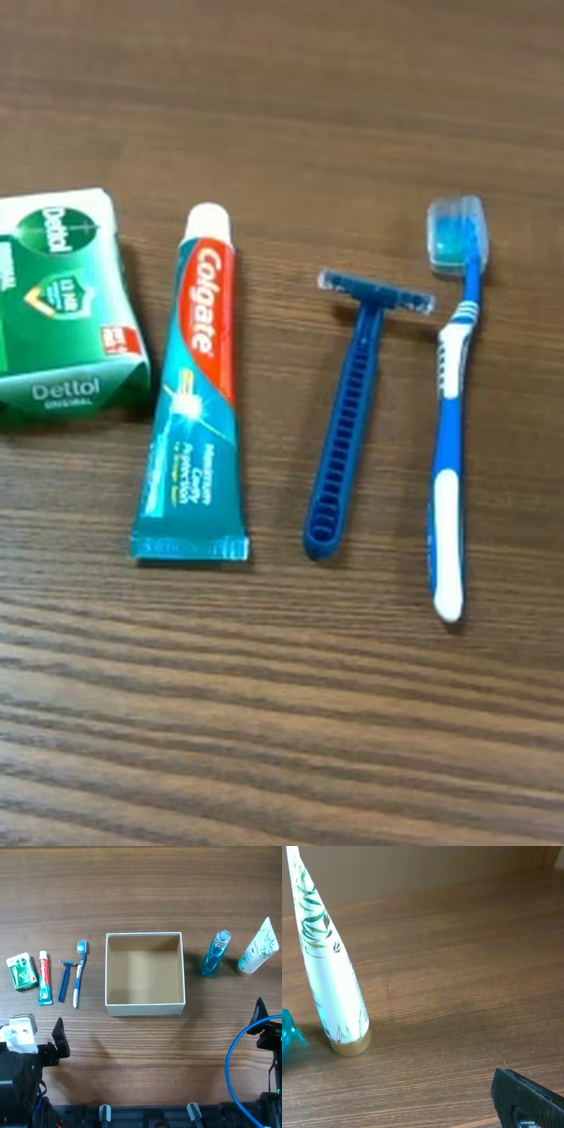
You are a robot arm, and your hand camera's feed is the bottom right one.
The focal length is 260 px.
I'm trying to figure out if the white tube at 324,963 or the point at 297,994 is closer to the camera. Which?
The white tube at 324,963
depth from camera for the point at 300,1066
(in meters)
0.261 m
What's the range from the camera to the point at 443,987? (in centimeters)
35.8 cm
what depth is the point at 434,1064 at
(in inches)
10.6 in
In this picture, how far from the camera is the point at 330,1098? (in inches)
9.3 in
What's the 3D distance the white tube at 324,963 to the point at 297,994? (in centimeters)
18.7 cm
